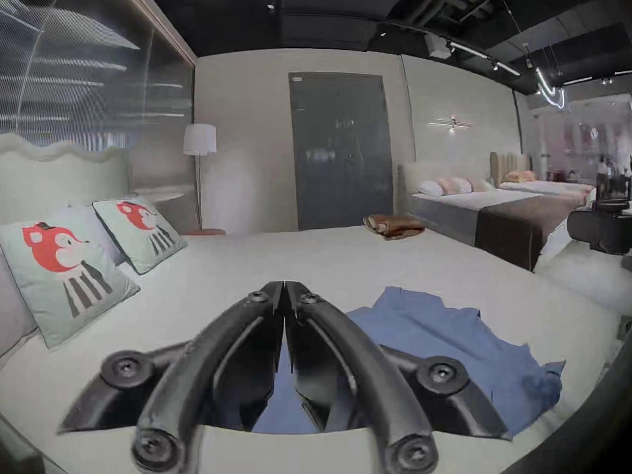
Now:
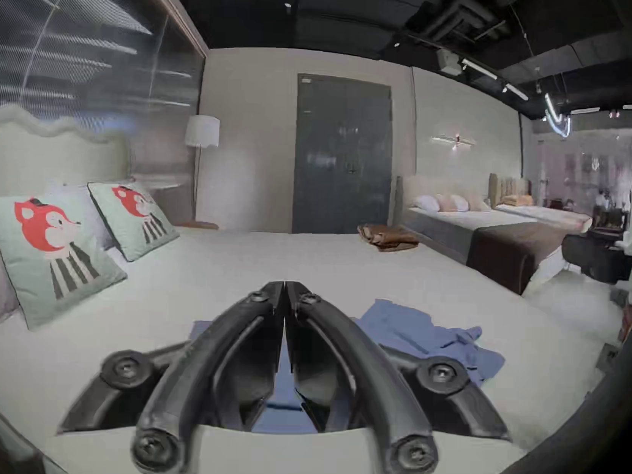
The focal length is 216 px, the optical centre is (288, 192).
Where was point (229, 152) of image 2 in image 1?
[228, 157]
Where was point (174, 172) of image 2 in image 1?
[175, 183]
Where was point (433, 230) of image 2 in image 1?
[438, 214]
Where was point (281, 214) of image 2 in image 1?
[286, 213]
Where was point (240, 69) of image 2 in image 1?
[231, 74]
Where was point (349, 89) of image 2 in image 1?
[340, 83]
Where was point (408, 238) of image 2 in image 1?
[414, 224]
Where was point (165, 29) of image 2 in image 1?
[152, 42]
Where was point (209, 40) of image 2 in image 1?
[197, 48]
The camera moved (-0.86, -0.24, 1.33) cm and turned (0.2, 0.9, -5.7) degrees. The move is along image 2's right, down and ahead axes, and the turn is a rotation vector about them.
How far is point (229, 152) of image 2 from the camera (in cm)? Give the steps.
Match in image 1: (228, 157)
Lens distortion: small
Corrected for the turn = (228, 157) rotated by (-0.2, -0.9, 5.7) degrees = (228, 152)
Shift in x = 228 - 229 = -1 px, too small to triangulate
Depth by eye: about 279.3 cm
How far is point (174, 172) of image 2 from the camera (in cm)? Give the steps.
Match in image 1: (175, 183)
Lens distortion: too large to triangulate
Depth by eye: about 216.8 cm
